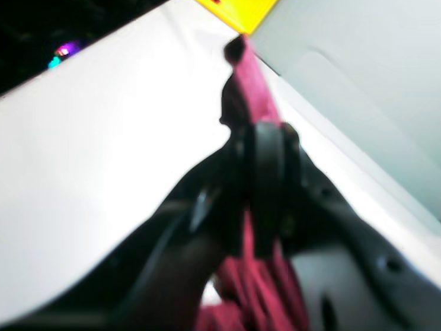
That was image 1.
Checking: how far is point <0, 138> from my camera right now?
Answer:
349 mm.
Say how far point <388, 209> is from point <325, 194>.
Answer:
666 mm.
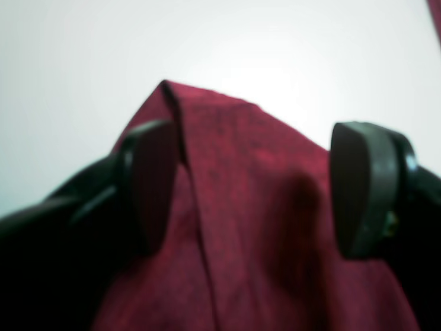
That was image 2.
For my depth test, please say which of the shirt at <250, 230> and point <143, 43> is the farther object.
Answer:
Point <143, 43>.
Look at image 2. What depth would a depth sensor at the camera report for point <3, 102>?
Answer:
148 mm.
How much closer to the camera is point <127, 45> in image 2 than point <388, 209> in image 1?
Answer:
495 mm.
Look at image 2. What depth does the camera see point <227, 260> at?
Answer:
132 mm.
